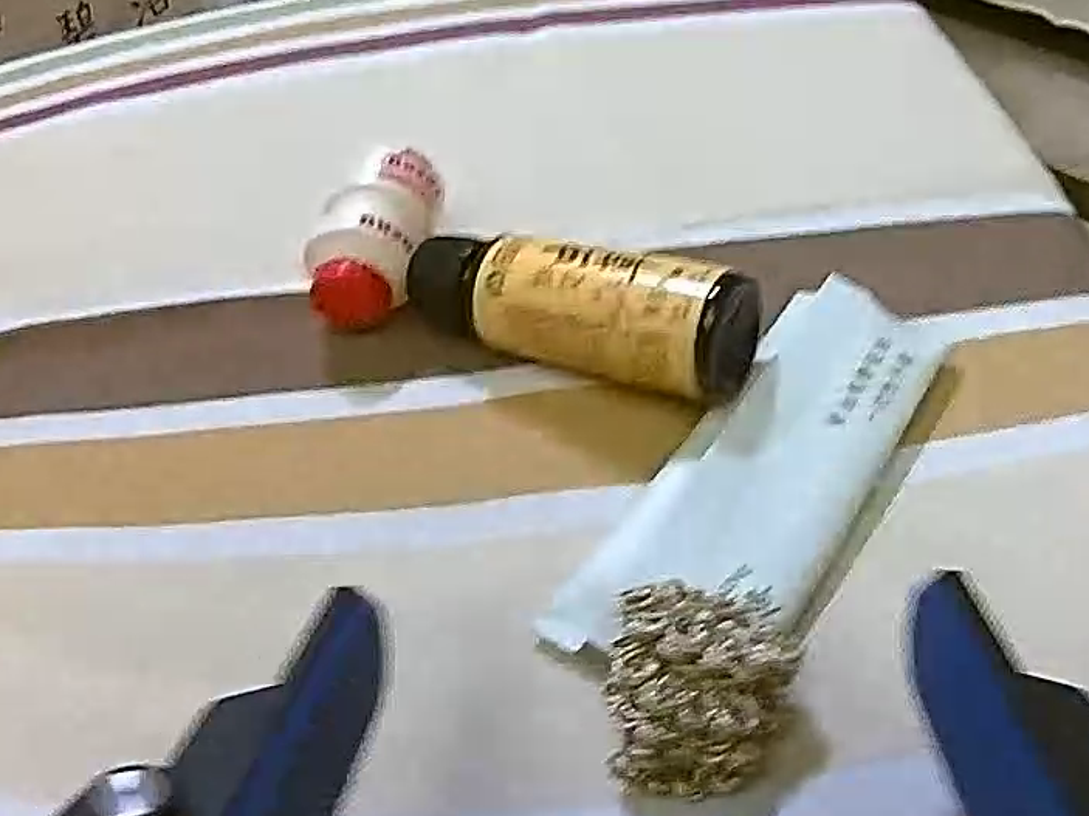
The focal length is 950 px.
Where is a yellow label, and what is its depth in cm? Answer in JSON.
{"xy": [594, 310], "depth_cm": 16.6}
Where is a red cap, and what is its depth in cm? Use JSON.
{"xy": [352, 296], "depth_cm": 18.8}
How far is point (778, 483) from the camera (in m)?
0.15
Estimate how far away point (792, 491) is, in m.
0.15
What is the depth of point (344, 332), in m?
0.20
